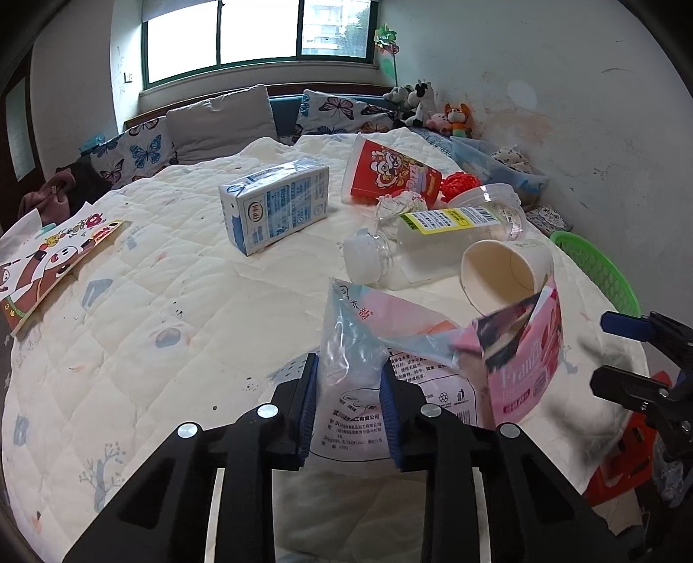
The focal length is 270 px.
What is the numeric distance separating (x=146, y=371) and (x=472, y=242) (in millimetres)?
291

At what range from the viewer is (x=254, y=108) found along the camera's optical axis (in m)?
1.14

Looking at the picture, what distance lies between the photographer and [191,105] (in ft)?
3.32

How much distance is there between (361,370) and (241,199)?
6.68 inches

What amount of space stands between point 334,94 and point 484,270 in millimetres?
1880

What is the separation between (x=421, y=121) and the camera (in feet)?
4.33

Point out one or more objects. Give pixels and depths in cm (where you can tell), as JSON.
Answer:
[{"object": "clear plastic bag", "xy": [355, 347]}, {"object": "quilted counter", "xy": [182, 312], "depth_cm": 19.4}]

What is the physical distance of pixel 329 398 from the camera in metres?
0.11

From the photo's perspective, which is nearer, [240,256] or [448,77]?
[240,256]

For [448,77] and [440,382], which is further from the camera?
[448,77]

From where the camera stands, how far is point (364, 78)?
176.4cm

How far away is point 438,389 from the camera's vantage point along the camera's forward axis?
129 mm

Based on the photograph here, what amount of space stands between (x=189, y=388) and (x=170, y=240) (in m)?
0.20

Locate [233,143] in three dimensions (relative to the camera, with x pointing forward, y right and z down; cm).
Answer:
(118.9, -60.9, -82.0)

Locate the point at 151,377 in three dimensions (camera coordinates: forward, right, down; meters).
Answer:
(0.150, -0.142, 0.061)

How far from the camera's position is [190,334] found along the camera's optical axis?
0.18m

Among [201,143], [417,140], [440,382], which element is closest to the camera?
[440,382]

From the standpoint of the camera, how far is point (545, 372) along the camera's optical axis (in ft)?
0.45
